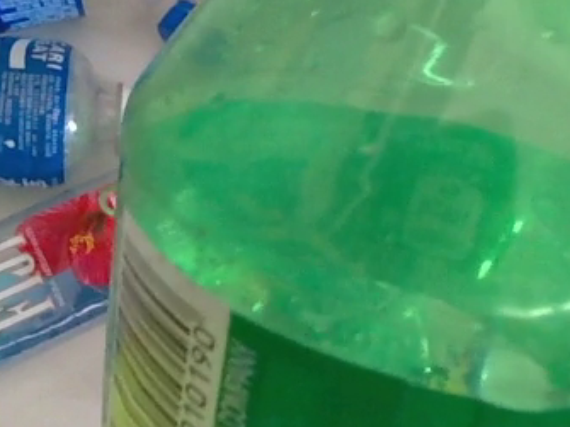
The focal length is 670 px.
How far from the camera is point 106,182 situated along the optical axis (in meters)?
0.287

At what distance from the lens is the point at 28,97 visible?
0.260 m

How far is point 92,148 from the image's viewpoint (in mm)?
286

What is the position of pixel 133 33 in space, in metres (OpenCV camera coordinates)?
(-0.077, -0.092, 0.336)

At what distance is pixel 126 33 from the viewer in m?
0.335

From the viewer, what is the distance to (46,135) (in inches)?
10.43

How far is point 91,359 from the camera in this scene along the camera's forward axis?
311 millimetres

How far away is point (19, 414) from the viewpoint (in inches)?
11.83

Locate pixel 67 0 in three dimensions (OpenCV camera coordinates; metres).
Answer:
(-0.096, -0.094, 0.292)

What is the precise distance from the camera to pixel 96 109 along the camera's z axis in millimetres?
280

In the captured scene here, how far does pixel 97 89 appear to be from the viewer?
286 mm
